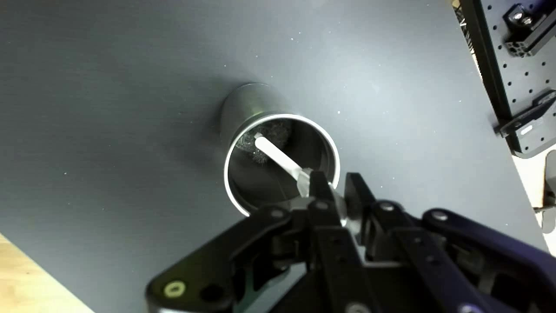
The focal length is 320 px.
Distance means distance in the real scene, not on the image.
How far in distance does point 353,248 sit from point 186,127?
38.1cm

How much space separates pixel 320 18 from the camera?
0.423 m

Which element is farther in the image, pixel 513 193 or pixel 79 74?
pixel 513 193

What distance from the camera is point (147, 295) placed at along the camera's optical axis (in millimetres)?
79

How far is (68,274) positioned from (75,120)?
235mm

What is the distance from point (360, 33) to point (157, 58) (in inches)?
10.68

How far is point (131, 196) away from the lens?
0.454m

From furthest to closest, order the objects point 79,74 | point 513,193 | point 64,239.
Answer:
point 513,193 > point 64,239 > point 79,74

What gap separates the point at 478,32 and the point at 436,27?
0.271 ft

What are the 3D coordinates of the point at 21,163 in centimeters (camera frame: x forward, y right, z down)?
(41.8, -33.7, 0.7)

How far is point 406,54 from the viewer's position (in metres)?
0.456

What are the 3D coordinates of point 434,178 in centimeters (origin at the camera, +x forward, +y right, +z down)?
(52.6, 25.5, 3.4)

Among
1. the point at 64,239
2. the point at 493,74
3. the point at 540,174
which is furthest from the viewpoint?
the point at 540,174

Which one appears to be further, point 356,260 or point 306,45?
point 306,45

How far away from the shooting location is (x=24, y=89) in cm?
39.3

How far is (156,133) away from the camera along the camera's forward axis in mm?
433

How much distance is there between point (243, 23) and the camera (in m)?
0.410

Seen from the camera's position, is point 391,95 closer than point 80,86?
No

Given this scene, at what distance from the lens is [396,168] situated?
509 mm

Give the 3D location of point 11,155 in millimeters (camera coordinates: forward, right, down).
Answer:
(413, -348, -3)

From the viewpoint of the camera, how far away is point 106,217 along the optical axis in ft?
1.502

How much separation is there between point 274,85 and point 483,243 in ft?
1.203

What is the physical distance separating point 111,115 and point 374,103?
364 millimetres
